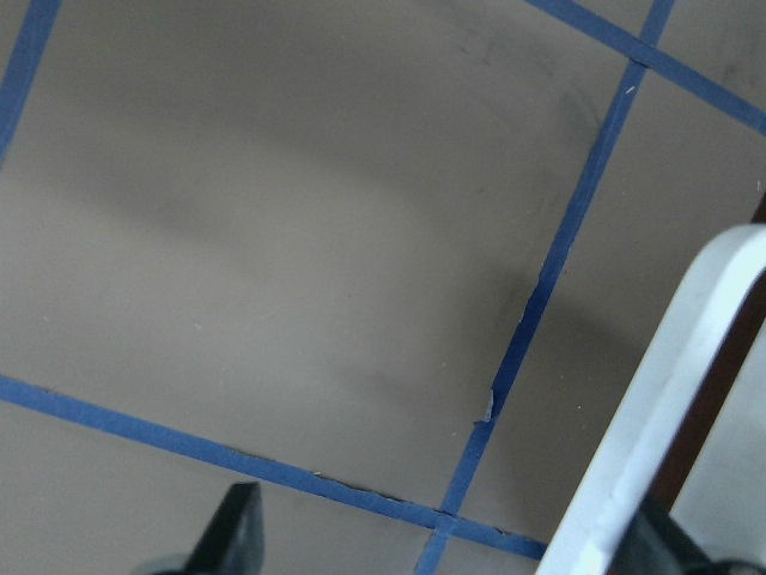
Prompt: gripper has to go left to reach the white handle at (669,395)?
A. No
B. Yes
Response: A

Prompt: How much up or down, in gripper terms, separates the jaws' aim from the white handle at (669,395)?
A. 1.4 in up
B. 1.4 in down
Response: A

